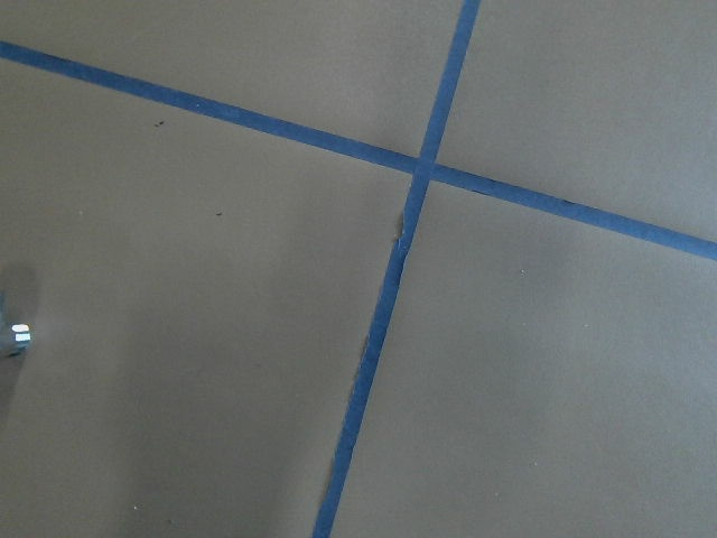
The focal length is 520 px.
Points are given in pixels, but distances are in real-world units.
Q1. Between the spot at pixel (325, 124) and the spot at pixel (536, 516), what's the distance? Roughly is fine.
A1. 26 centimeters

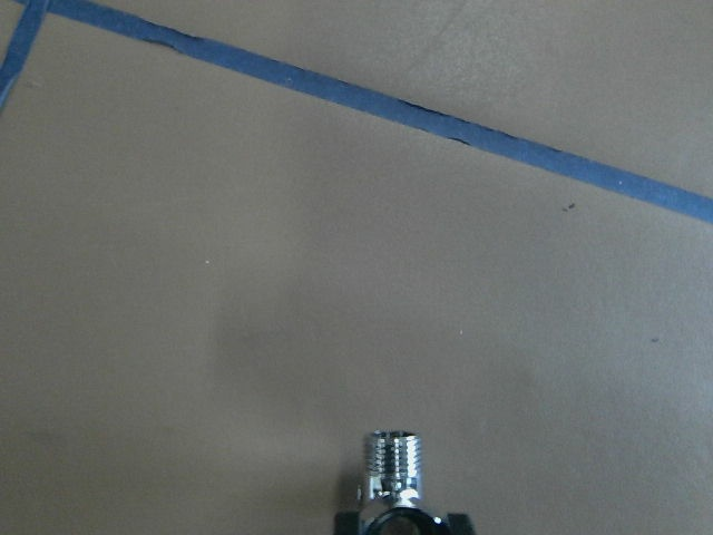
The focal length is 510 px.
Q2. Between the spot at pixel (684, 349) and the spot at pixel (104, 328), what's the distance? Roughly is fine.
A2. 24 centimeters

